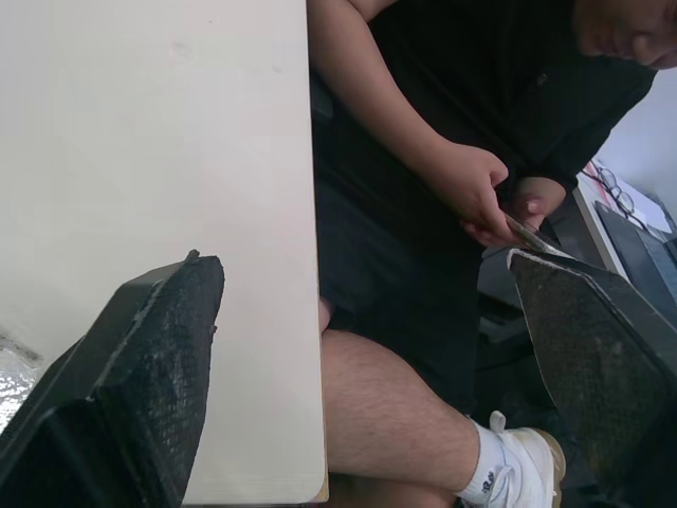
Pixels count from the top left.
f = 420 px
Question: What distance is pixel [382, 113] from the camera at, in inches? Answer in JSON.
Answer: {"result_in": 22.1}

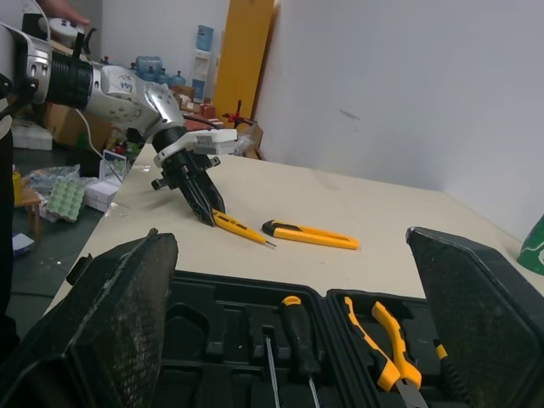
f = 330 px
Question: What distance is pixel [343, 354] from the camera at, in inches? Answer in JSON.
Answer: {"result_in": 10.0}

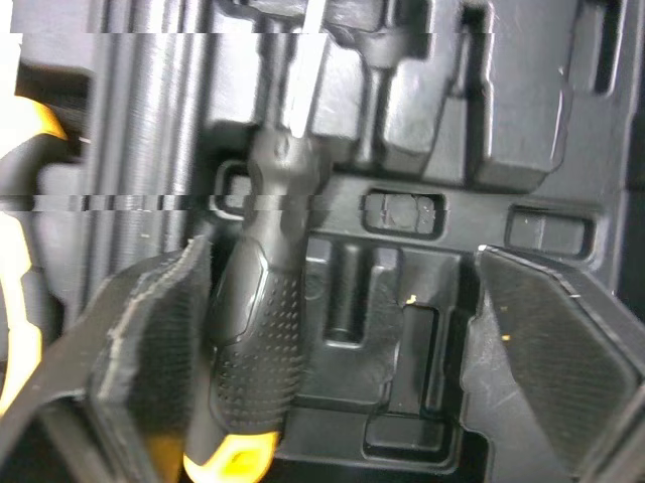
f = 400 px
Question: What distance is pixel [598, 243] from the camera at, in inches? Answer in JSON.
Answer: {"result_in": 4.6}

